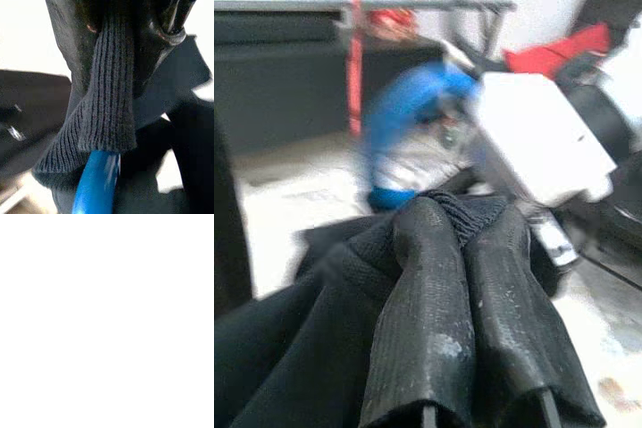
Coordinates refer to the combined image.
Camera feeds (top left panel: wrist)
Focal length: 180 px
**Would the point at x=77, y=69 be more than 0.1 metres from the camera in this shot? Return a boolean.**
False

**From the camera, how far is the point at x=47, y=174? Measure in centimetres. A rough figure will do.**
7

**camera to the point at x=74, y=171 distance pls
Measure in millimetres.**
73

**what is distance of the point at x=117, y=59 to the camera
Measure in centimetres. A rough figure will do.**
5

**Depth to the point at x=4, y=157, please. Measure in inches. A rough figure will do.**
16

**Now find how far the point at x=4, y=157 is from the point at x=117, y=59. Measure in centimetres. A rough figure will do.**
43

